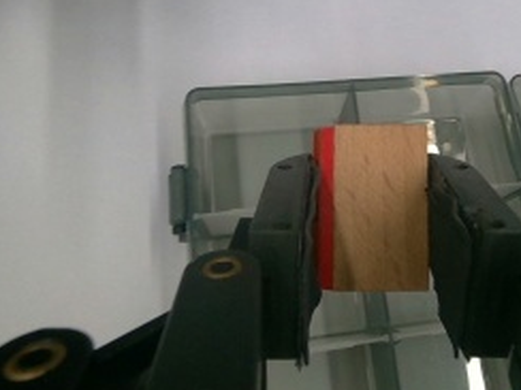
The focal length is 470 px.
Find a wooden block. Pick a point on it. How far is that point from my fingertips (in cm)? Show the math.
Where the fingertips would meet: at (366, 188), depth ≈ 11.2 cm
Wooden block: at (376, 205), depth ≈ 8.3 cm
Ahead = object depth − fingertip depth = 8.3 − 11.2 = -2.9 cm
Right of the fingertips ≈ 0.0 cm
Down from the fingertips ≈ 0.1 cm
Total distance = √(ahead² + right² + down²) = √((-2.9)² + 0.0² + 0.1²) = 2.9 cm
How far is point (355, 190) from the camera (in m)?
0.08
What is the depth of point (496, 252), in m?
0.07
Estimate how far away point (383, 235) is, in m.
0.08
